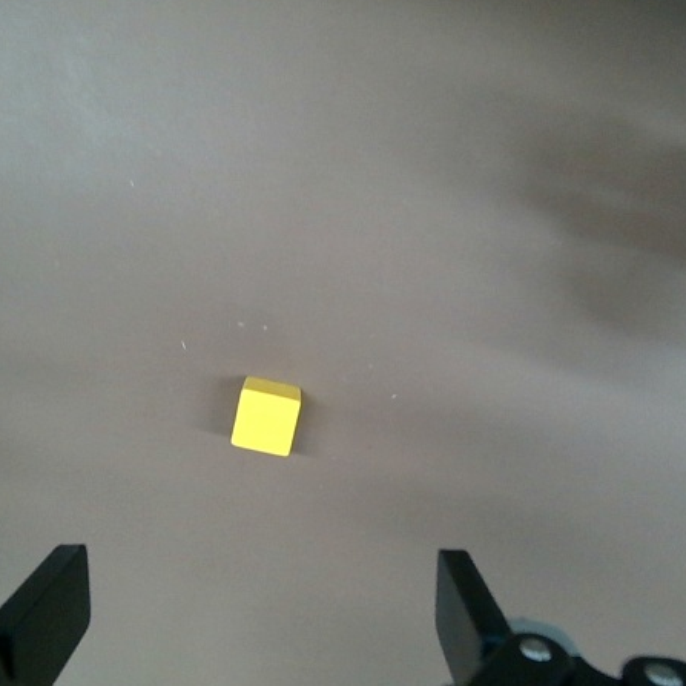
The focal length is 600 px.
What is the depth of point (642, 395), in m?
0.536
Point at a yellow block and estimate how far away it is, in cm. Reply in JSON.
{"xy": [267, 413], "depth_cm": 48.9}
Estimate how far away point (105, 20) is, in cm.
47.4
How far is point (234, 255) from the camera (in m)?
0.510
